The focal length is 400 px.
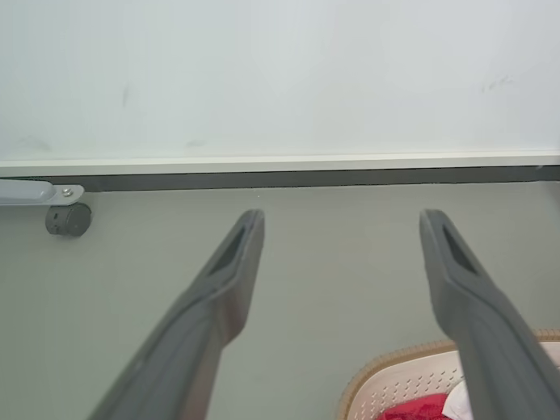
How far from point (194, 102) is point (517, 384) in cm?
59.0

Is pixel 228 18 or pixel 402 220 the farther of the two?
pixel 402 220

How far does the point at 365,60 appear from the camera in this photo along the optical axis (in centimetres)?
53.5

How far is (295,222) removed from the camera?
2.142 ft

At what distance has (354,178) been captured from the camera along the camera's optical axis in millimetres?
688

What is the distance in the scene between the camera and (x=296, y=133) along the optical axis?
0.62 metres

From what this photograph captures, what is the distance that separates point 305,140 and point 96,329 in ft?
1.31

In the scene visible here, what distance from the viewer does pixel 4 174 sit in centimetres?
67.7

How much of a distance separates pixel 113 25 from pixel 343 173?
0.40 meters

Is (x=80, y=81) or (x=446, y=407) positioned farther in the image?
(x=80, y=81)

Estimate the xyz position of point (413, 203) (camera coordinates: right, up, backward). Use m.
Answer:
(0.234, 0.011, -0.656)

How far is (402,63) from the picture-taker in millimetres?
534

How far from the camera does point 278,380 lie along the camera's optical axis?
481 millimetres

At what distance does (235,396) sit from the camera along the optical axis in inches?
18.65

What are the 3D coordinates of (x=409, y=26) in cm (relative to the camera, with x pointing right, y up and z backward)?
(17.3, 24.8, -49.8)

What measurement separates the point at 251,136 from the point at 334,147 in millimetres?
136

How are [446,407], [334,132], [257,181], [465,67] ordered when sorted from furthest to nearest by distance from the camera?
[257,181] → [334,132] → [465,67] → [446,407]

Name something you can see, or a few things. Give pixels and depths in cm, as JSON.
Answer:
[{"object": "basket", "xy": [403, 386], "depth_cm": 37.9}]
